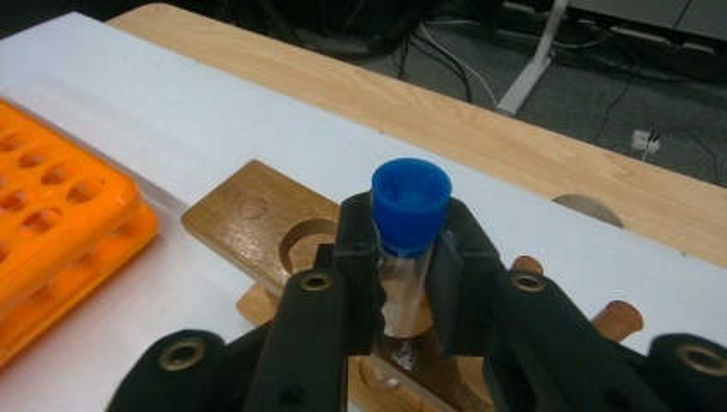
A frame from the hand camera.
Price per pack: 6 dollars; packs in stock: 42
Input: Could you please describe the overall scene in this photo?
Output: A black two-fingered gripper is holding a clear tube with a blue cap above a wooden rack on a table. An orange rack with round holes sits to the left on a white surface. Beyond the table's edge, cables and a white outlet can be seen on a dark floor.
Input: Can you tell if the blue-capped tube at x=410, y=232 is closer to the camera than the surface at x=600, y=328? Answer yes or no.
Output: yes
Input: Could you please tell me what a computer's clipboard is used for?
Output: It temporarily stores copied or cut content so that it can be pasted elsewhere.
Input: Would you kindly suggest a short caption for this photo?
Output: Gripper holding a capped tube
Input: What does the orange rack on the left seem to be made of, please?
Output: It seems to be made of plastic.
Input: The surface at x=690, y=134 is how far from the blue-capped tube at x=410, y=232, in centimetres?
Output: 160.1 centimetres
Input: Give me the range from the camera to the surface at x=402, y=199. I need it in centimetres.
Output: 7.1 centimetres
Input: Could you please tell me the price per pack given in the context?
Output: 6 dollars
